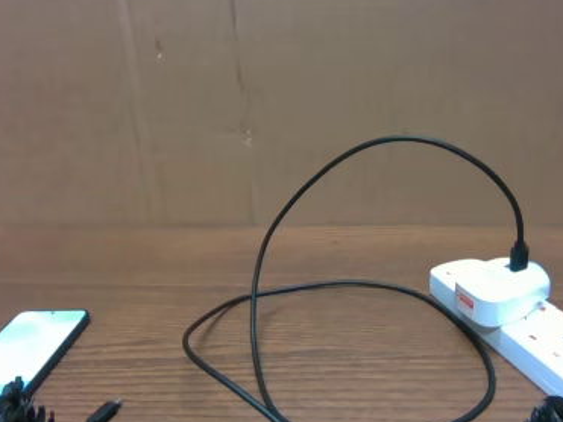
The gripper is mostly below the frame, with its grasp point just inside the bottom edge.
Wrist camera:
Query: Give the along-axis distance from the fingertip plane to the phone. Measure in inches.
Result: 10.7 inches
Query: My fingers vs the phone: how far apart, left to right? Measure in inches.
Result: left: 9.4 inches
